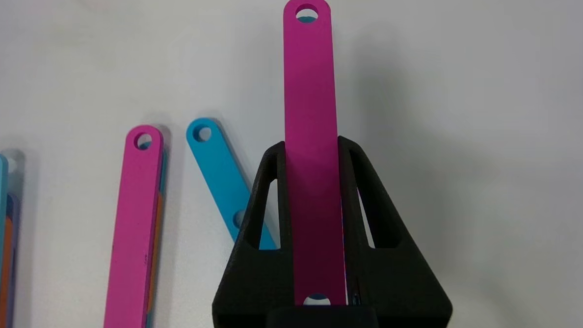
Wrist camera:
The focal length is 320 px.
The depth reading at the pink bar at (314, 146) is 12.5 cm.
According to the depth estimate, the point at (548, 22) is 17.4 cm from the camera.
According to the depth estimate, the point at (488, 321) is 15.1 cm from the camera.
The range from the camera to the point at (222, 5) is 18.8 cm.
